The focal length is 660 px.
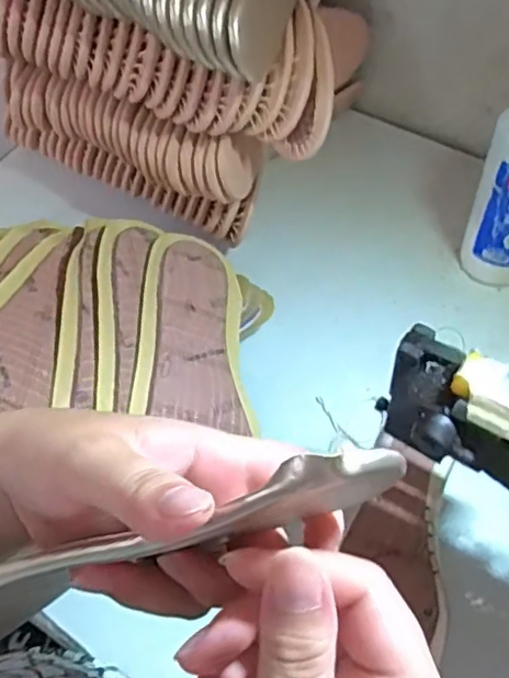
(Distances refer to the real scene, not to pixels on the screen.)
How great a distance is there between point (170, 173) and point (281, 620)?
37.4cm

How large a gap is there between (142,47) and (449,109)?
0.973ft

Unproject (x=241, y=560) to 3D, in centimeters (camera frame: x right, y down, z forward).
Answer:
(-0.4, 6.7, 19.9)

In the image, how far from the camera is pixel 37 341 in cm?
41.7

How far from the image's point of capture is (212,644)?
7.85 inches

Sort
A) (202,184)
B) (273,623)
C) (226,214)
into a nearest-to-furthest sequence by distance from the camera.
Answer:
(273,623)
(202,184)
(226,214)

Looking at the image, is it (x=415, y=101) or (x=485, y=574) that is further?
(x=415, y=101)

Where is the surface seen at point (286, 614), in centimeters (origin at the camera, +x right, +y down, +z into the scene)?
(0.9, 7.5, 17.8)

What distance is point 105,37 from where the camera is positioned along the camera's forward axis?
450 mm

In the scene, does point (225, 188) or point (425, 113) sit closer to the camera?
point (225, 188)

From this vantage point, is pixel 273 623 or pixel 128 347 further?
pixel 128 347

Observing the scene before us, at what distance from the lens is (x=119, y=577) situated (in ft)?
0.792

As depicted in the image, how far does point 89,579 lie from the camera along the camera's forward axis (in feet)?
0.787

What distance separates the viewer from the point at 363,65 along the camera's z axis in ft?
1.951

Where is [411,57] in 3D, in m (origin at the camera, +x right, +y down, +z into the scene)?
(0.138, -0.247, 0.575)

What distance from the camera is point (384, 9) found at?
0.554 meters

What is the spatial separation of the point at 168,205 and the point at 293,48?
18.2 cm

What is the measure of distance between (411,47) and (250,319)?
283 mm

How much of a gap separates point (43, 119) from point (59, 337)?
0.219 meters

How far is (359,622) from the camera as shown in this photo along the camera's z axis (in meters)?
0.192

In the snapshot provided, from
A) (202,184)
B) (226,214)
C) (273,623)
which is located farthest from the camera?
(226,214)

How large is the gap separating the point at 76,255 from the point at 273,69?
0.180 meters

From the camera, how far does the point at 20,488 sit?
24.6 cm
